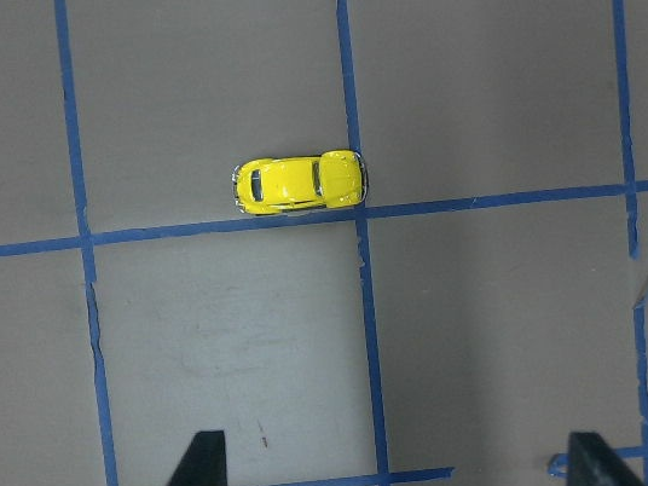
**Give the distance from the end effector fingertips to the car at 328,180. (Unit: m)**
My estimate: 0.322 meters.

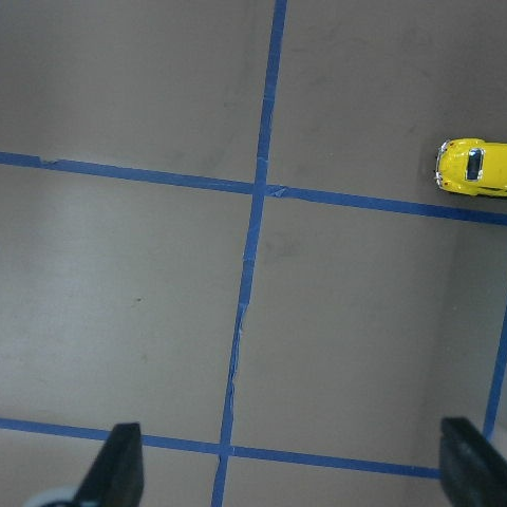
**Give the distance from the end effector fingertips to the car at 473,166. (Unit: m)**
My estimate: 0.318 meters.

